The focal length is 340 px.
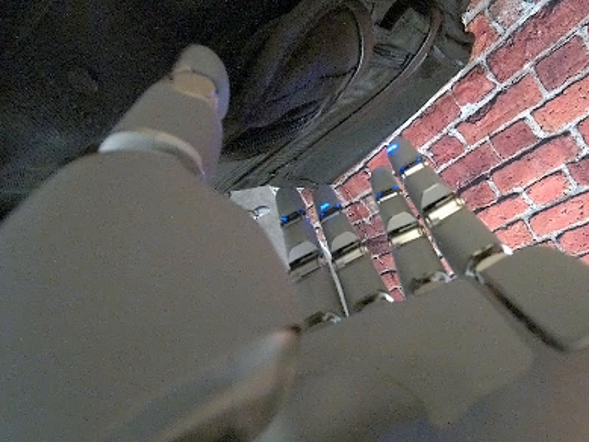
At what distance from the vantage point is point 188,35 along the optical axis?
6.68 inches

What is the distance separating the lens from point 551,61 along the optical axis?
0.536 metres

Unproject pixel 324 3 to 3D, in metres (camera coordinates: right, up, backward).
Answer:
(0.017, 0.106, -0.178)

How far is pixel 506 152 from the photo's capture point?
26.63 inches

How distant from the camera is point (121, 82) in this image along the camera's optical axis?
17.3cm

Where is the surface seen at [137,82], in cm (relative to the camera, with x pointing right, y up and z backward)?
(-7.0, 5.9, -17.4)

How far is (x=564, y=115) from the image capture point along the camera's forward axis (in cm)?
56.5

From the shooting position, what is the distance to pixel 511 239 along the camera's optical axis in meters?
0.776

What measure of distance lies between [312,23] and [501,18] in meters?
0.588

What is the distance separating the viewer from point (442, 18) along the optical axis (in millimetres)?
307

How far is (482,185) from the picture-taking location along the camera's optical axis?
2.475ft

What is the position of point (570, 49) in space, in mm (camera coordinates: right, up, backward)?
(486, 281, -511)

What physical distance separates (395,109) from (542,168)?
1.481 ft

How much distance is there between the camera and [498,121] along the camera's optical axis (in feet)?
2.144

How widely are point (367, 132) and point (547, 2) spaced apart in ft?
1.321

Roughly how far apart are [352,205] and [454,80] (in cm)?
52.7

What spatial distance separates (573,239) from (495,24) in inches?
18.84
